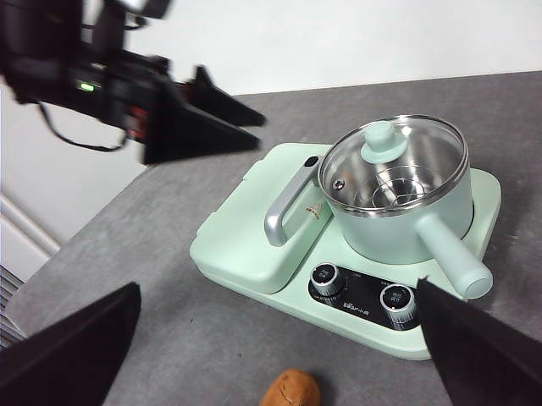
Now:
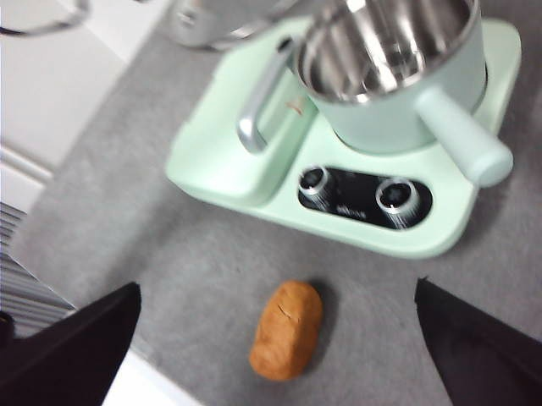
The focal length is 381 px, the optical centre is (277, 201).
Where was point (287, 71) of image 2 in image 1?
[310, 181]
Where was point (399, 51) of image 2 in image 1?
[403, 180]
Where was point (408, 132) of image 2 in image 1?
[409, 246]
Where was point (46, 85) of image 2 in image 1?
[74, 161]
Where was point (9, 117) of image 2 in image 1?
[32, 183]
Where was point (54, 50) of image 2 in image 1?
[90, 133]
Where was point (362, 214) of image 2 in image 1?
[366, 312]
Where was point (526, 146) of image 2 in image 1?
[506, 273]
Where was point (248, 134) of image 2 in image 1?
[273, 228]
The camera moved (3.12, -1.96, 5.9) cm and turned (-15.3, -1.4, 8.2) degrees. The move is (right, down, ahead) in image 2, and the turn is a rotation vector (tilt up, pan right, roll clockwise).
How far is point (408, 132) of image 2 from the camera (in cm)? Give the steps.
Match in image 1: (409, 246)
Lens distortion: small
Without the rotation = (409, 246) rotated by (15.3, 1.4, -8.2) degrees = (419, 123)
Parallax in x = 419 - 408 = 11 px
Pixels from centre = 419 - 277 = 142 px
Depth = (focal length × move right - pixels from centre × move ahead) / parallax = (381 × 3.12 - 142 × 5.9) / 11 = (1188.72 - 837.8) / 11 = 350.92 / 11 = 31.9 cm
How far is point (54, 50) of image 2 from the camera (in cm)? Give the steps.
Match in image 1: (90, 133)
Lens distortion: small
Without the rotation = (90, 133) rotated by (15.3, 1.4, -8.2) degrees = (72, 52)
Parallax in x = 72 - 54 = 18 px
Pixels from centre = 72 - 277 = -205 px
Depth = (focal length × move right - pixels from centre × move ahead) / parallax = (381 × 3.12 - (-205) × 5.9) / 18 = (1188.72 - (-1209.5)) / 18 = 2398.22 / 18 = 133.2 cm
